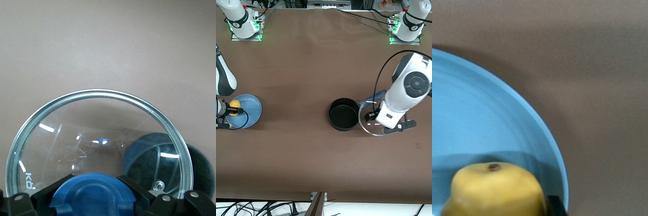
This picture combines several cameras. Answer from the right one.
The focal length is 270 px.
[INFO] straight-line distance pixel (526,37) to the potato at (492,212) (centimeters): 9.6
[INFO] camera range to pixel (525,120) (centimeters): 15.8
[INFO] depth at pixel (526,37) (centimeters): 15.3
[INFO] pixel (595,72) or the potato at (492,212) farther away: pixel (595,72)
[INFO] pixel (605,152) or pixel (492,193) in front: pixel (492,193)
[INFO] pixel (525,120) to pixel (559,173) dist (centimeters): 3.8
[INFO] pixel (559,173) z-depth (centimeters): 16.3
